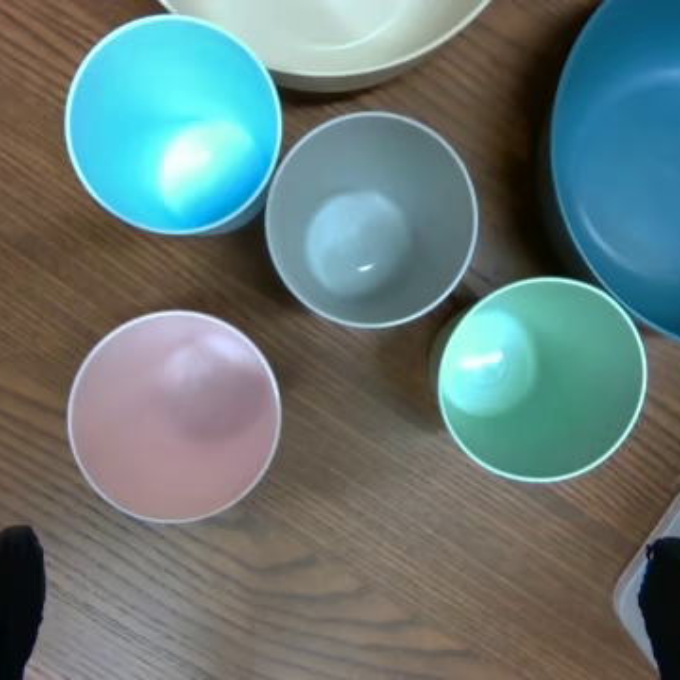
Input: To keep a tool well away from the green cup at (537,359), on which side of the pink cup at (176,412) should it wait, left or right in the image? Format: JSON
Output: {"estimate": "left"}
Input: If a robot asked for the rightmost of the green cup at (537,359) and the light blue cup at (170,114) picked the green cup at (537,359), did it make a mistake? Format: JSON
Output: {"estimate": "no"}
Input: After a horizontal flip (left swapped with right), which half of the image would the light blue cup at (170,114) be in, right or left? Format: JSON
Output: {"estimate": "right"}
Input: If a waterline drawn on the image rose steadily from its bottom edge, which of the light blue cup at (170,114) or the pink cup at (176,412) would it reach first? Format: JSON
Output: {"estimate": "the pink cup"}
